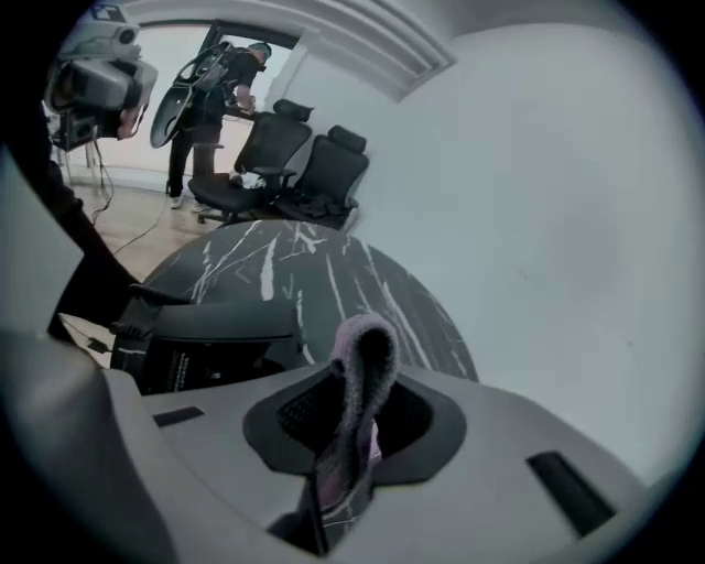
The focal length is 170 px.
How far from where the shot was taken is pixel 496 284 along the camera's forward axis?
441 millimetres

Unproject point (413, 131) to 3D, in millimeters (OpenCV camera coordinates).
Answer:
(394, -1021, 889)

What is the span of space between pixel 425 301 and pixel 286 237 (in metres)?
0.469

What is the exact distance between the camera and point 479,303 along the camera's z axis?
478 millimetres

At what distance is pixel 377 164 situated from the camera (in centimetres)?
125.8

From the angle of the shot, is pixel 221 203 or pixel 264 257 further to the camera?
pixel 221 203

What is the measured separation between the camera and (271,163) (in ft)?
3.398

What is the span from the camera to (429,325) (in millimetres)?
448

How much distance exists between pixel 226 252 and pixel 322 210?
1.032 metres

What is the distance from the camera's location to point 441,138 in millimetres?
690

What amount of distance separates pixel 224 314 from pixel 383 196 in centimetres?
116.5

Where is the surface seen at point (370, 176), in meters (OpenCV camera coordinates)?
(0.124, -0.897, 1.313)

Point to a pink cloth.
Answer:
[356,398]

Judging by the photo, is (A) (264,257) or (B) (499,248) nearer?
(A) (264,257)

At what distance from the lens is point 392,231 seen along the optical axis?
0.940 metres

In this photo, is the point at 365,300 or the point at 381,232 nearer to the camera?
the point at 365,300

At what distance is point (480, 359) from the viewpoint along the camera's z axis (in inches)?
16.89

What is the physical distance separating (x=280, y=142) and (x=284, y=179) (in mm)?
297
